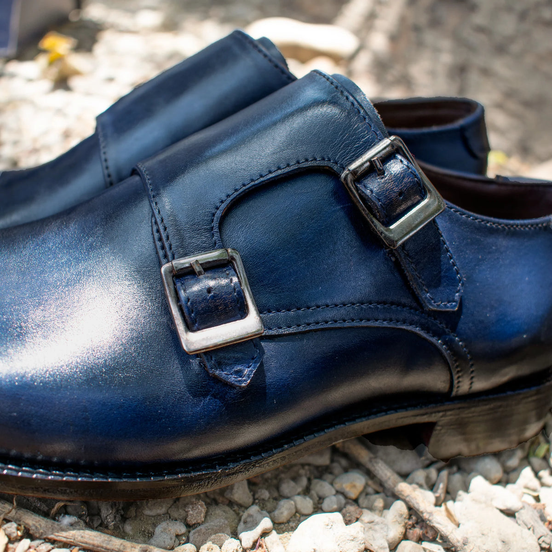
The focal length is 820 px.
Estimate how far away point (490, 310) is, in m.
0.286
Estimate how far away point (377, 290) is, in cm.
27.0
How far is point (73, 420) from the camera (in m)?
0.248
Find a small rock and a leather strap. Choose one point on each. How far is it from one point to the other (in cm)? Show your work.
Small rock: pixel (494, 495), depth ≈ 31.1 cm
Leather strap: pixel (422, 244), depth ≈ 27.3 cm
Difference across the image ≈ 9.9 cm
Depth difference = 31.1 - 27.3 = 3.8 cm
Straight-line distance = sqrt(difference across the image^2 + depth difference^2) = sqrt(9.9^2 + 3.8^2) = 10.6 cm
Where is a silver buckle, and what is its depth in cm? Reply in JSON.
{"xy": [414, 213], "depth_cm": 26.3}
